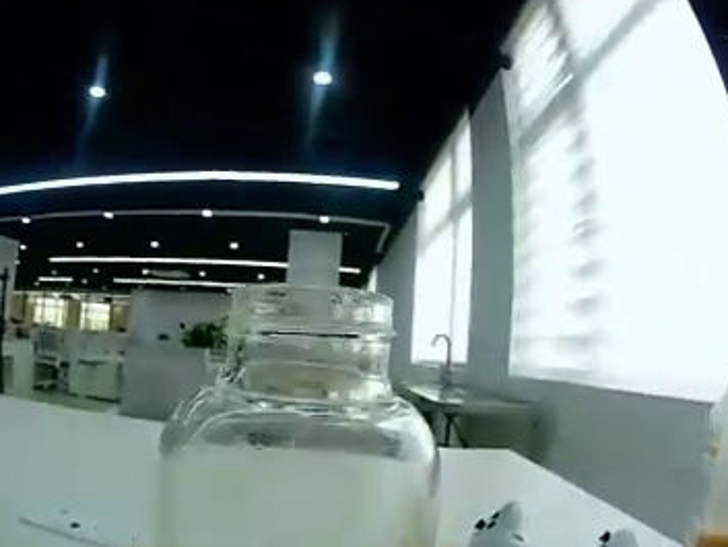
<question>Estimate depth: the spot at pixel (335, 527).</question>
<answer>0.07 meters.</answer>
<question>Which one is closer up, the spot at pixel (159, 129) or the spot at pixel (372, 498)?</question>
<answer>The spot at pixel (372, 498).</answer>
<question>How far away from the viewer does the spot at pixel (79, 372) sit?</question>
<answer>3.70 meters.</answer>
<question>which of the spot at pixel (7, 228) and the spot at pixel (535, 285) does the camera see from farther away</question>
<answer>The spot at pixel (7, 228).</answer>
<question>Distance between the spot at pixel (535, 285) and the spot at pixel (7, 228) please</question>
<answer>5.78 meters.</answer>
<question>Guess how far the spot at pixel (192, 417) is from the lens.</question>
<answer>0.08 meters.</answer>
<question>How far is the spot at pixel (79, 372) located from the spot at pixel (159, 129)?</question>
<answer>2.59 meters.</answer>
